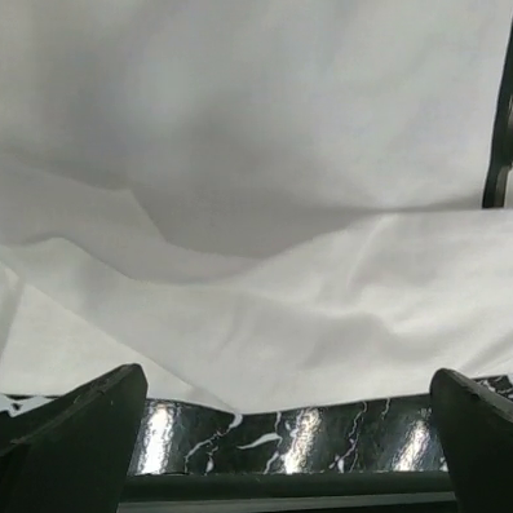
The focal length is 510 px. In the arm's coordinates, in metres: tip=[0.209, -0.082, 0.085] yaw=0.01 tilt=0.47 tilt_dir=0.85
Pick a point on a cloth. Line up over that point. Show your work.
Cloth: pixel (219, 194)
Where the gripper would land: (238, 287)
Offset right in the image ≈ -0.004 m
Offset up in the image ≈ 0.035 m
Image right, in the arm's axes = (cos(yaw), sin(yaw)) = (cos(0.01), sin(0.01)) = (1.000, 0.010)
Image up, in the arm's axes = (-sin(yaw), cos(yaw)) = (-0.010, 1.000)
Move = offset right × image right + offset up × image up = -0.004 × (1.000, 0.010) + 0.035 × (-0.010, 1.000) = (-0.004, 0.035) m
New position = tip + move = (0.209, -0.082) + (-0.004, 0.035) = (0.205, -0.047) m
Distance to move = √((-0.004)² + 0.035²) = 0.035 m
Already lined up (within 0.02 m)? 0.035 ≥ 0.02, so no
